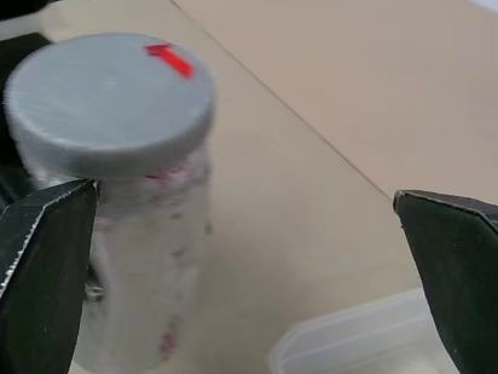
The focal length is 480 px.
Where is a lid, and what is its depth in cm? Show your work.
Location: (108, 102)
Edge pixels: (5, 112), (212, 99)
Size in the image = sqrt((212 - 5)^2 + (112 - 99)^2) = 207 px
True size ≈ 4.8 cm
Distance from the camera = focal length * true size / size in the image = 480 * 4.8 / 207 = 11.1 cm
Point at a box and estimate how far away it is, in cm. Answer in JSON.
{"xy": [368, 362], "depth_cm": 26.1}
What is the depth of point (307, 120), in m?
0.443
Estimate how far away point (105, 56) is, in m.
0.125
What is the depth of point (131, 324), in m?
0.145
